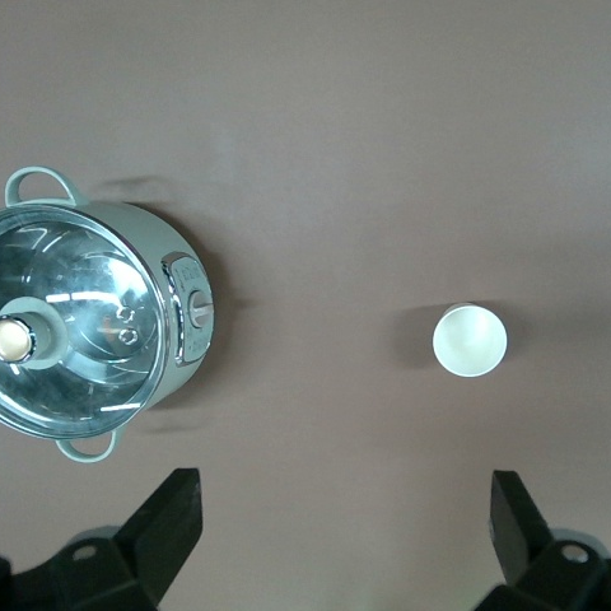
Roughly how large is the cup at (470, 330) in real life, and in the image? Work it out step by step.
Real size: about 7.9 cm
Opposite edges: (470, 303), (470, 377)
Size in the image = 377 - 303 = 74 px
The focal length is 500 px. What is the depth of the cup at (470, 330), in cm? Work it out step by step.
Distance = focal length * real size / size in the image = 500 * 7.9 / 74 = 53.4 cm
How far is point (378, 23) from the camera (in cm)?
54.5
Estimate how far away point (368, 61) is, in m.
0.552
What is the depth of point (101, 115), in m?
0.579
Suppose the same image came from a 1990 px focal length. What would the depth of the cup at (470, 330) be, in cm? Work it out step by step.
Distance = focal length * real size / size in the image = 1990 * 7.9 / 74 = 212.4 cm
